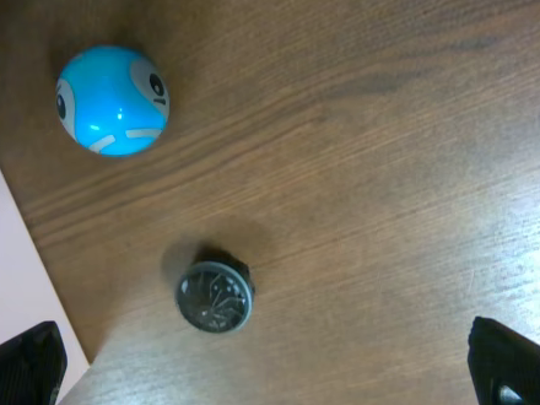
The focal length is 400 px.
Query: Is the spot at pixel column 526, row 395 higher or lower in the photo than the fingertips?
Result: Lower
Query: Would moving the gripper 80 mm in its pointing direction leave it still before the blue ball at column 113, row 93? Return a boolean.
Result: True
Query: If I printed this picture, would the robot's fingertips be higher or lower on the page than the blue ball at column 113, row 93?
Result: Lower
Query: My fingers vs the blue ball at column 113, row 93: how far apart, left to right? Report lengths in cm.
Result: Left: 7.3 cm
